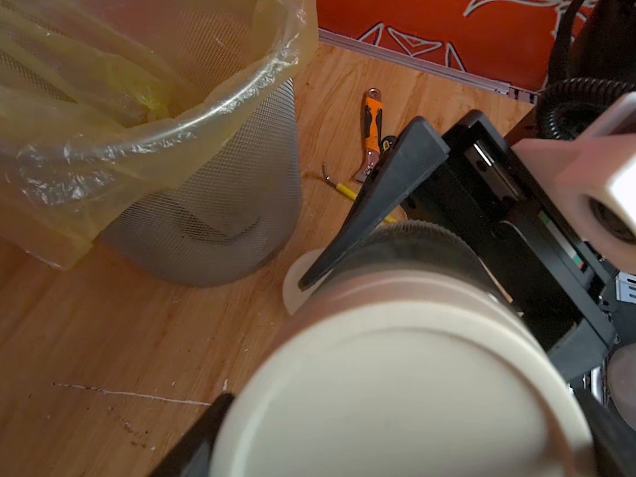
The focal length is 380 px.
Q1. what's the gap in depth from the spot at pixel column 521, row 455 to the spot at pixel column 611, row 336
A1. Something like 79 mm.

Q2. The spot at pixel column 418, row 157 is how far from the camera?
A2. 151 mm from the camera.

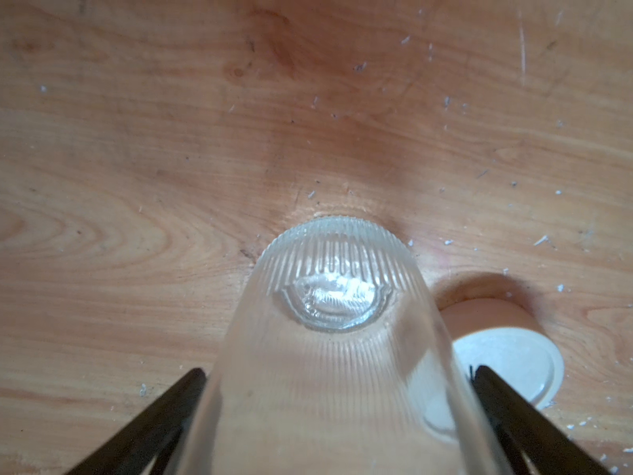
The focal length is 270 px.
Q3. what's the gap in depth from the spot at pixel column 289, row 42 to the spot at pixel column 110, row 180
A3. Something like 28 mm.

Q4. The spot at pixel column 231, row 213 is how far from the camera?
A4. 127 mm from the camera.

